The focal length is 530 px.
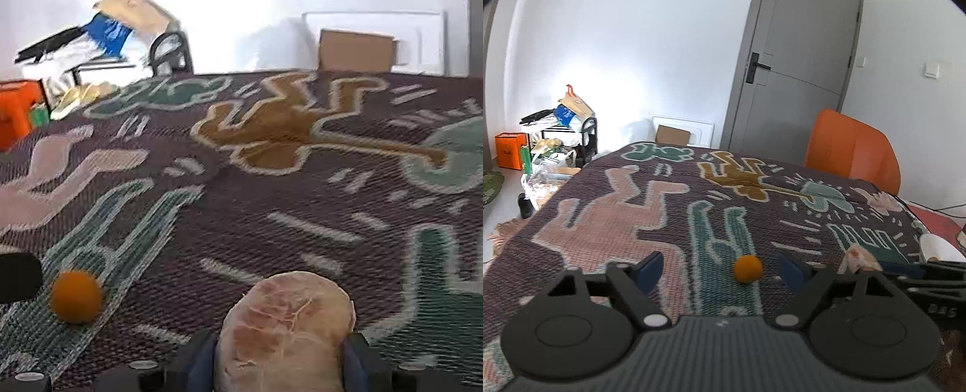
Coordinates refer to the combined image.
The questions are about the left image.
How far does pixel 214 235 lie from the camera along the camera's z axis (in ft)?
0.907

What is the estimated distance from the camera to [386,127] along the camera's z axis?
0.341m

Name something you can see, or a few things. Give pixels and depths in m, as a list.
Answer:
- peeled pomelo segment (293, 385): 0.108 m

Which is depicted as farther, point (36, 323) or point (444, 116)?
point (444, 116)

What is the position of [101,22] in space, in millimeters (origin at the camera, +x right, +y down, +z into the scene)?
(-518, -633, 1815)

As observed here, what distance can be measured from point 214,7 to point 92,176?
158.2 centimetres

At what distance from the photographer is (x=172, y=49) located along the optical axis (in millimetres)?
1846

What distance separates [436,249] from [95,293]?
0.159 m

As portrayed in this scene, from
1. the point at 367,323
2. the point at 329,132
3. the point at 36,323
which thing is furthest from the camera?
the point at 329,132

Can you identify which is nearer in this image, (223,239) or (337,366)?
(337,366)

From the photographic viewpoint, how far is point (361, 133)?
0.347 meters

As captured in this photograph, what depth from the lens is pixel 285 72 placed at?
0.489 m

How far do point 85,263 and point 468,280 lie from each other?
0.191 meters

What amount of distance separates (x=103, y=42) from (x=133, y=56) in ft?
0.430

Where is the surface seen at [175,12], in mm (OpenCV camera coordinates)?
(-254, -685, 1889)

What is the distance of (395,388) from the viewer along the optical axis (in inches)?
3.60

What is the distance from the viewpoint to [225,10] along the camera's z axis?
1790mm

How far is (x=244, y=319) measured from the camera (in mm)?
123
